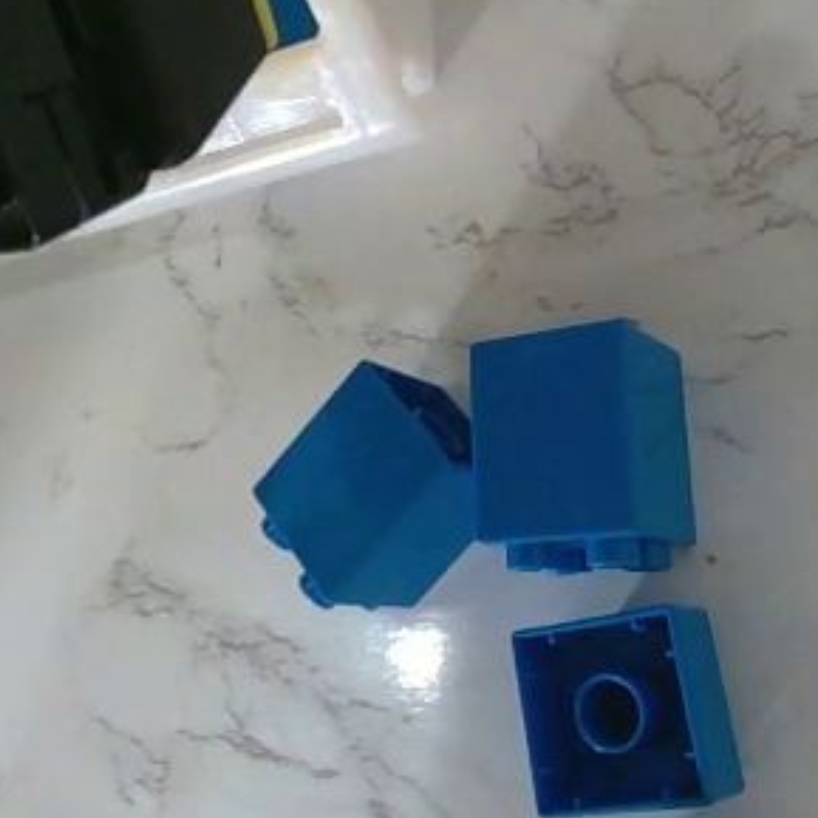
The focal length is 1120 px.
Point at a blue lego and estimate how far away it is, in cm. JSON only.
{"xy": [624, 706], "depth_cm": 19.6}
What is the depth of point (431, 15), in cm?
28.2
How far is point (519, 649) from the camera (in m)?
0.202
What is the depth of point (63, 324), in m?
0.332
